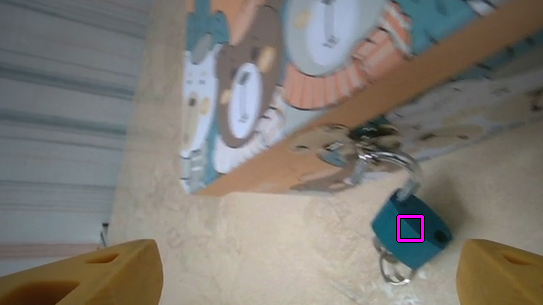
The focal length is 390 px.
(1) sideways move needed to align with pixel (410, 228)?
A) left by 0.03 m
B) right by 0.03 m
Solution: B
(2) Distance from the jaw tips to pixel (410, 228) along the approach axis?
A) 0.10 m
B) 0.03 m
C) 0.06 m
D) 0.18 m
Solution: B
